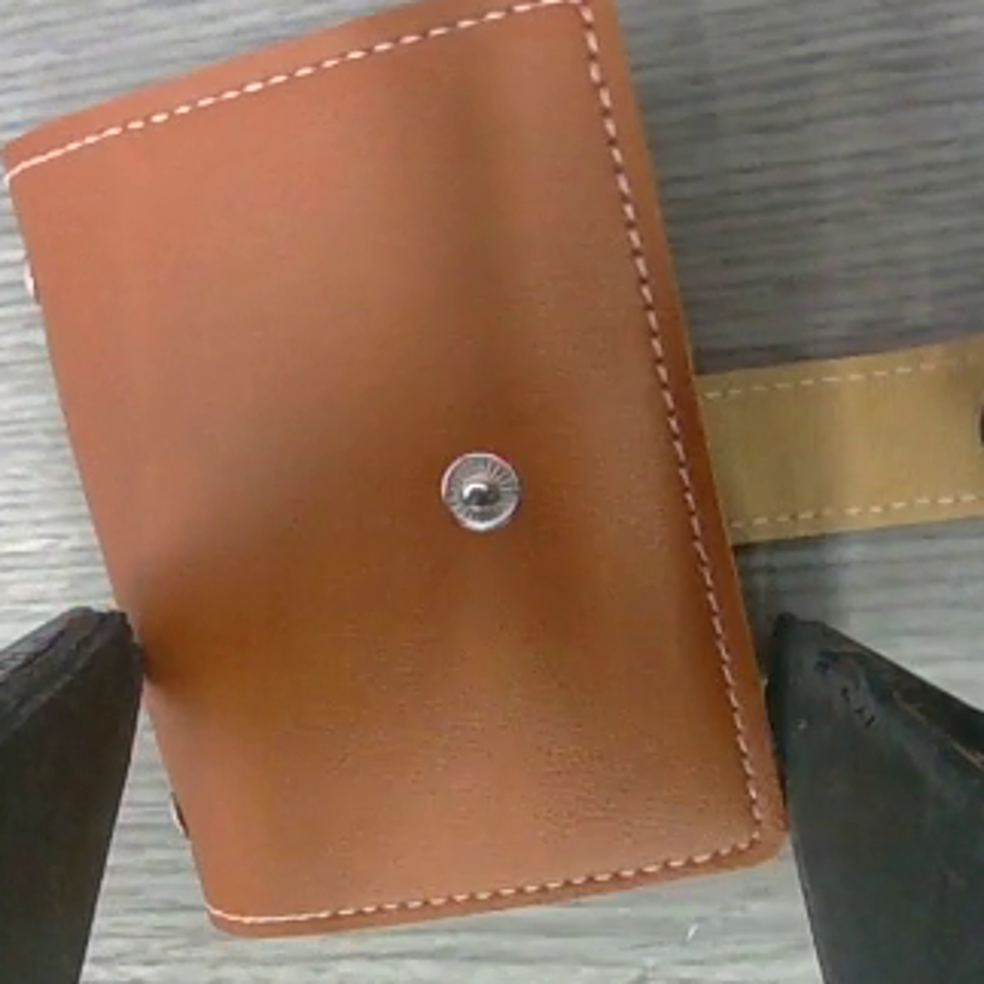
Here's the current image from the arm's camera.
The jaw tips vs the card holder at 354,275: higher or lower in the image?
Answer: lower
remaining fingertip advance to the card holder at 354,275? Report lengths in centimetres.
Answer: 2.2
